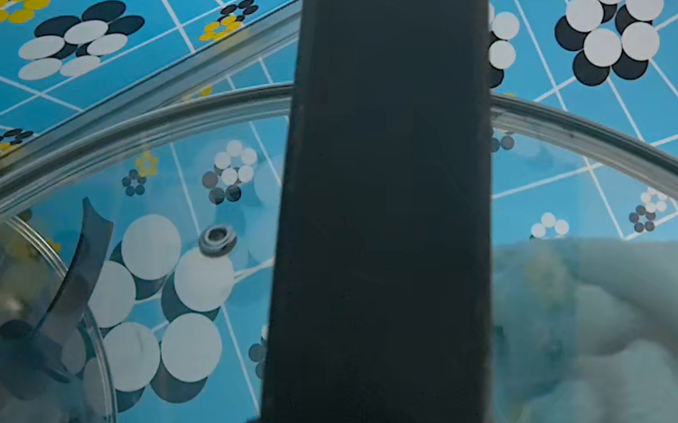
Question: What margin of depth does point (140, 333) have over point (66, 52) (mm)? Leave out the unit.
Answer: 201

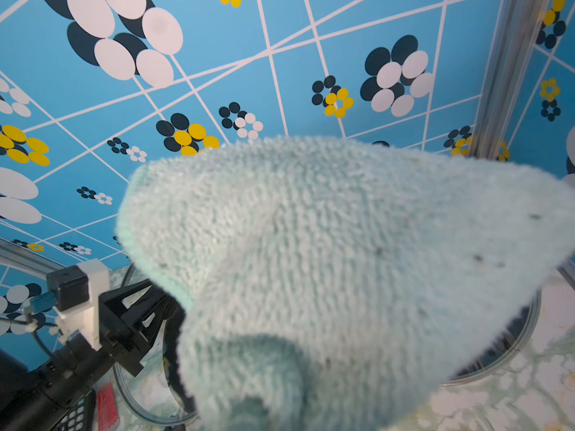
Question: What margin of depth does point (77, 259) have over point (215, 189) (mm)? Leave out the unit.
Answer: 653

